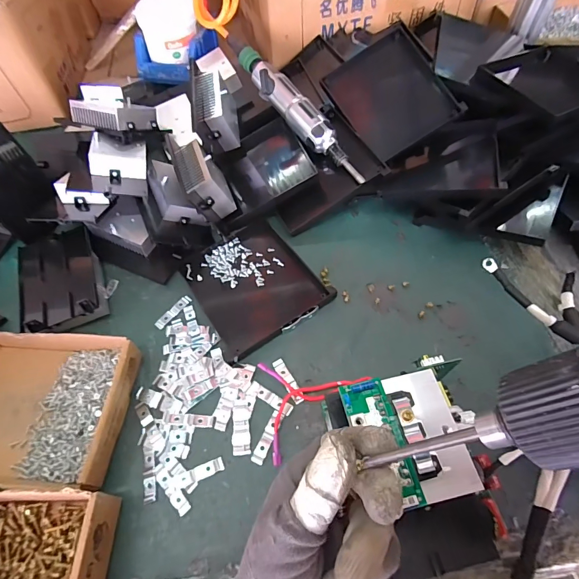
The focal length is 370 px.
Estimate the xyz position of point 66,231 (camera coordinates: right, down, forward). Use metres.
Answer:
(-0.283, -0.073, 0.469)

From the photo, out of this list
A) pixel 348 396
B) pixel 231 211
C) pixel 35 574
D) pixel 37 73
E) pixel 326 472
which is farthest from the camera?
pixel 37 73

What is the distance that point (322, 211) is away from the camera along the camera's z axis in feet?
1.62

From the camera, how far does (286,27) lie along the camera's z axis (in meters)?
0.57

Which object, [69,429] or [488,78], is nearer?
[69,429]

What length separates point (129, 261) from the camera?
0.48m

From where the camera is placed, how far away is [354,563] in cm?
15.8

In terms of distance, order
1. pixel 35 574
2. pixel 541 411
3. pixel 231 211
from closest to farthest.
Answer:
pixel 541 411
pixel 35 574
pixel 231 211

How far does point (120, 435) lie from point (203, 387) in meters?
0.09

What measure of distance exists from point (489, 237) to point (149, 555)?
495 mm

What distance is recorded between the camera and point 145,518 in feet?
1.06

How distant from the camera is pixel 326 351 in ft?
1.30

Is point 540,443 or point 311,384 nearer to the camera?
point 540,443

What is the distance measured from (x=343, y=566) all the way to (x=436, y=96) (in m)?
0.54

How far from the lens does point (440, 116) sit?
0.49m

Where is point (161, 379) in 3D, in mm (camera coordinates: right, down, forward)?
(-133, 94, 385)

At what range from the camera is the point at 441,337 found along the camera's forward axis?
0.40 meters

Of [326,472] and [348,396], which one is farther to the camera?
[348,396]

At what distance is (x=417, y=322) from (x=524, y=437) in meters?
0.31

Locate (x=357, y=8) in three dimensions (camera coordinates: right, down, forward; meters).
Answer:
(0.106, -0.436, 0.573)

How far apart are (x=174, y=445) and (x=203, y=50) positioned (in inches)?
24.64

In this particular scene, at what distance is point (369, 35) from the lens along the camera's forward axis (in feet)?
1.98

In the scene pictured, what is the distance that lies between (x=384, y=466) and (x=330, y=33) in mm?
640
